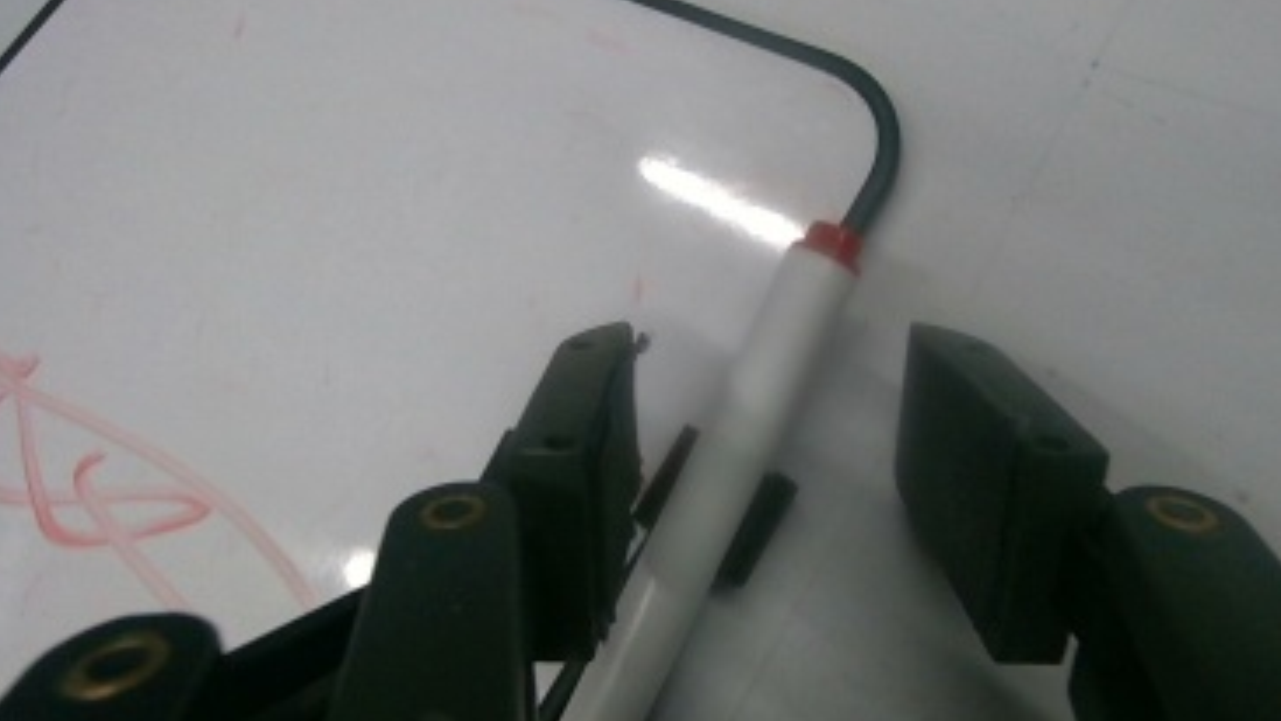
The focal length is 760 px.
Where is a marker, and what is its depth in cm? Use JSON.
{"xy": [663, 600], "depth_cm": 10.6}
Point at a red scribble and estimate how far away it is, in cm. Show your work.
Position in the image: (183, 502)
Endpoints: (84, 549), (155, 449)
Size in the image = √((155 - 84)² + (549 - 449)²) = 123 px
Physical size ≈ 2.0 cm
Depth = focal length · physical size / size in the image = 760 · 2.0 / 123 = 12.4 cm
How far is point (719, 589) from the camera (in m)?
0.110
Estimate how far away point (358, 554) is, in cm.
12.0
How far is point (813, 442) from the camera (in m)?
0.114
